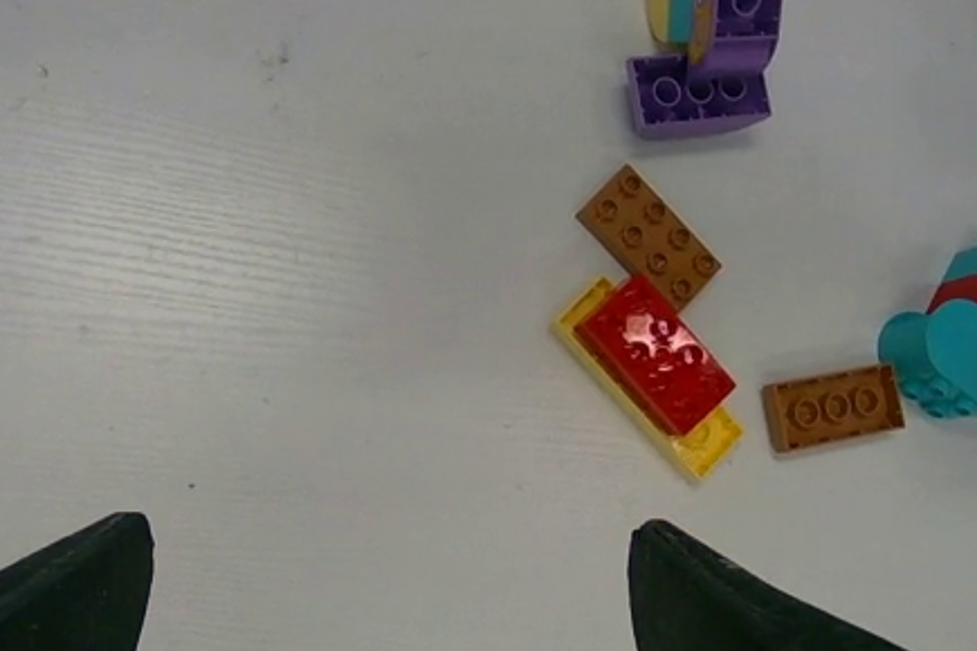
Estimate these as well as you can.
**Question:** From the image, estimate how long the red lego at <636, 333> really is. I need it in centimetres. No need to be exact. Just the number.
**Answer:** 6

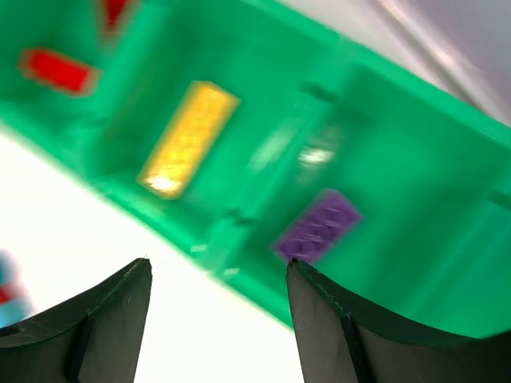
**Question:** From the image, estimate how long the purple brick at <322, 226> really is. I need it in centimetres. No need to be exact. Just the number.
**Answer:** 6

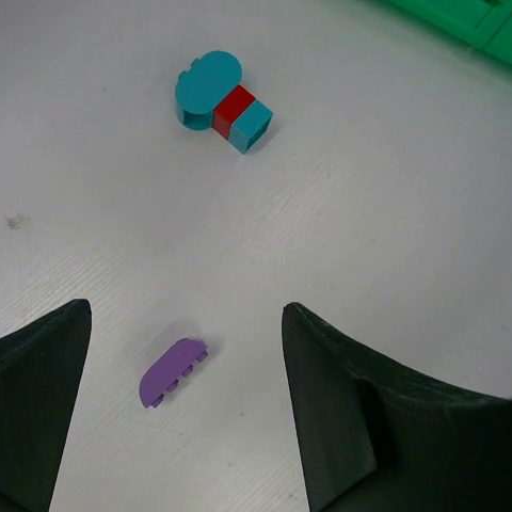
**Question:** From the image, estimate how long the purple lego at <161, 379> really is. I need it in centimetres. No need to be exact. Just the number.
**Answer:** 6

